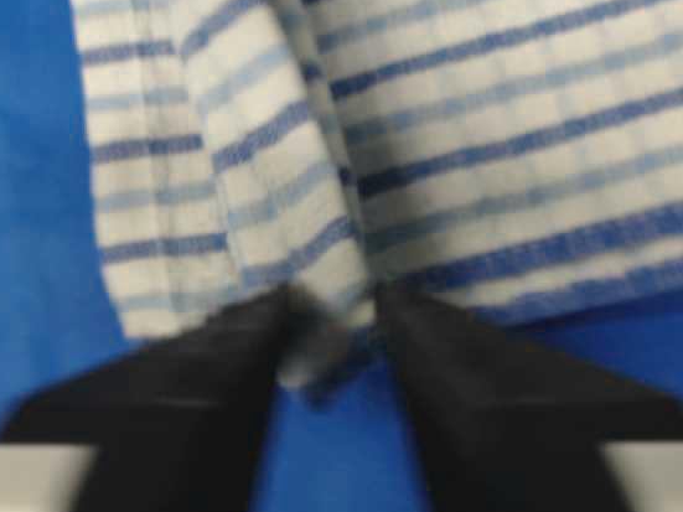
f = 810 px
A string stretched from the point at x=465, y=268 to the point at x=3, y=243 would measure 0.124 m.
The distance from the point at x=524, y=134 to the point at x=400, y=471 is 0.090 m.
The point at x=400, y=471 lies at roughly 0.205 m from the camera.
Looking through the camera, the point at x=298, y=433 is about 0.209 m away.
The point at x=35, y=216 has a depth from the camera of 0.217 m.
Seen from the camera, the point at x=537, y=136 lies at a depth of 0.194 m.
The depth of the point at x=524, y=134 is 0.195 m.
